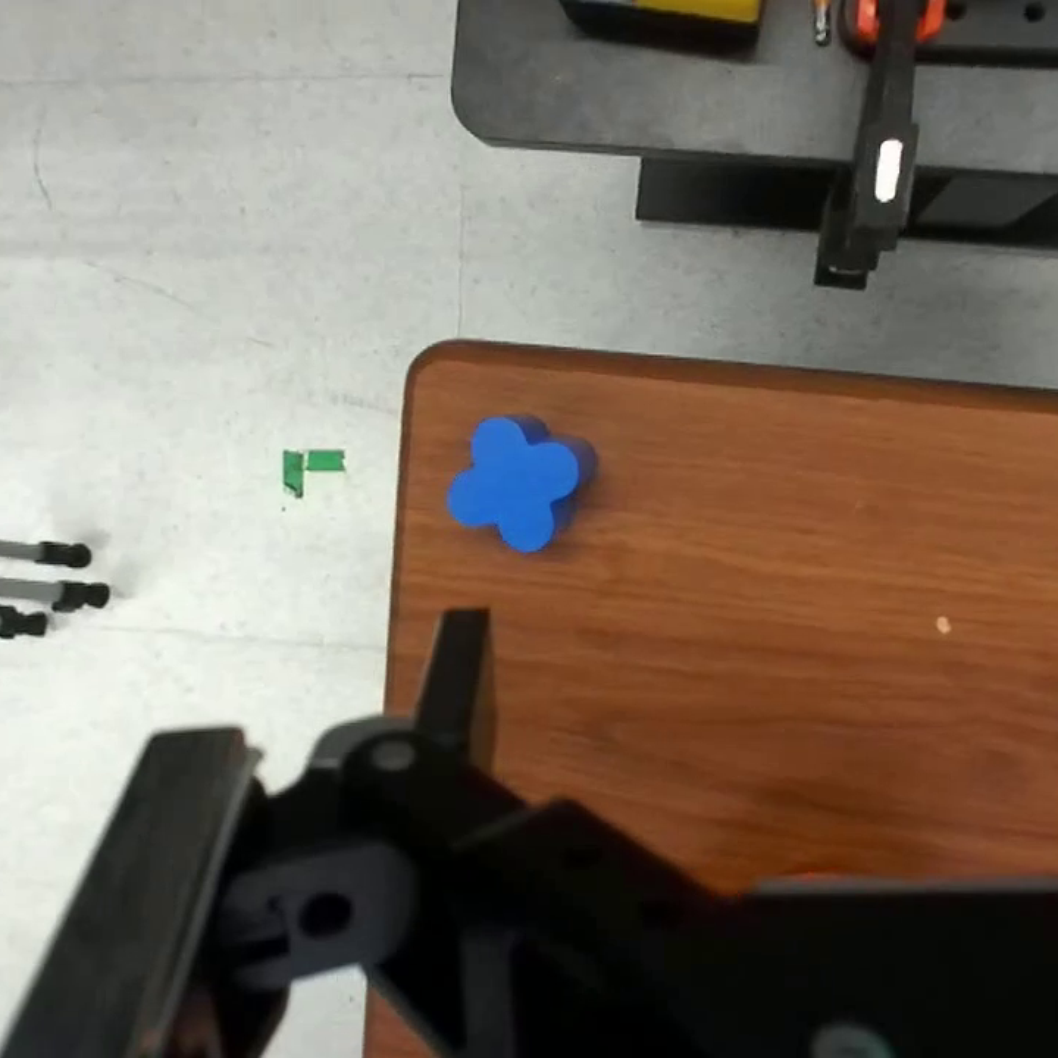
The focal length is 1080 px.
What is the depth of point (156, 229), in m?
1.196
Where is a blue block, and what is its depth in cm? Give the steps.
Location: (515, 490)
Endpoints: (497, 530), (546, 428)
Apparent size = √((546 - 497)² + (530 - 428)²) = 113 px
Real size ≈ 3.6 cm
Depth = focal length × real size / apparent size = 1080 × 3.6 / 113 = 34.4 cm
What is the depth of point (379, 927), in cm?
11.4
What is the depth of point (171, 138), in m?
1.177
